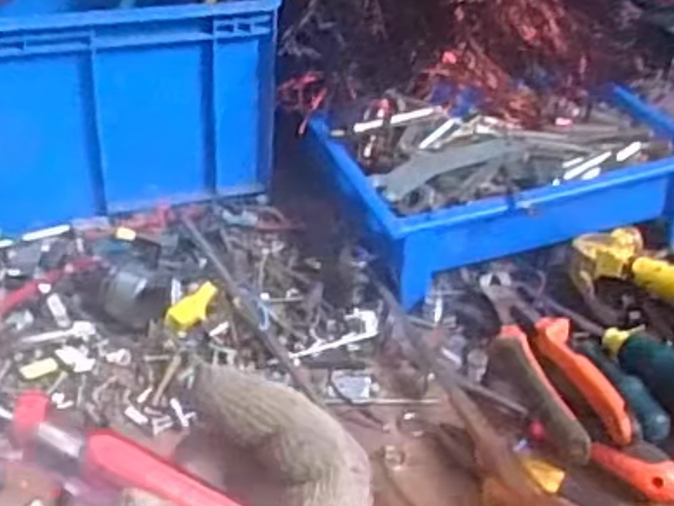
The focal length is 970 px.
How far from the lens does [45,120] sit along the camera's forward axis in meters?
0.751

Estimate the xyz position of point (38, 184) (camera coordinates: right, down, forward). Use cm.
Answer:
(-23.5, -5.4, 78.2)

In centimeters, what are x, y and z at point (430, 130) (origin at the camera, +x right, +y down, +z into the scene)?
(8.1, -10.5, 83.2)

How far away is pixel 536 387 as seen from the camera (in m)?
0.633

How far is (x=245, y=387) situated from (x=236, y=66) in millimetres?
535

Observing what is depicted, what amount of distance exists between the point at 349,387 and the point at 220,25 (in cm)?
29.5

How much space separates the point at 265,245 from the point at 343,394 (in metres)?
0.172

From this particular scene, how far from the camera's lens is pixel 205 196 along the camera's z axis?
2.749 ft

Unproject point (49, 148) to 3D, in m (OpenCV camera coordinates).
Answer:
(-0.223, -0.081, 0.767)

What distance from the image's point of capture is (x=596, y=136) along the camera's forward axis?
2.722 ft

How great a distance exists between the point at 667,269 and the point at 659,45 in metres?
0.415

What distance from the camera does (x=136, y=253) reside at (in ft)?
2.526

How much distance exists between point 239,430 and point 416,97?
607mm

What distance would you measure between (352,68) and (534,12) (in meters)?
0.182

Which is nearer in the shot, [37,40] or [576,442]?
[576,442]

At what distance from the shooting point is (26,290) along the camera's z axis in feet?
2.366

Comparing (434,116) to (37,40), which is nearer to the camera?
(37,40)

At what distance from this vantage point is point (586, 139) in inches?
32.42

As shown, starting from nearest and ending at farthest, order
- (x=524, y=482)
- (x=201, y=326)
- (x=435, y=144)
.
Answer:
(x=524, y=482) → (x=201, y=326) → (x=435, y=144)

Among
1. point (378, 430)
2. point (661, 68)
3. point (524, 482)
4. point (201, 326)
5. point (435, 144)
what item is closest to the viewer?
point (524, 482)

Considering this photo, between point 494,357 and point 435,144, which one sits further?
point 435,144

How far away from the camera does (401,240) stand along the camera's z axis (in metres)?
0.707

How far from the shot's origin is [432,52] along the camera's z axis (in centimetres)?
85.2
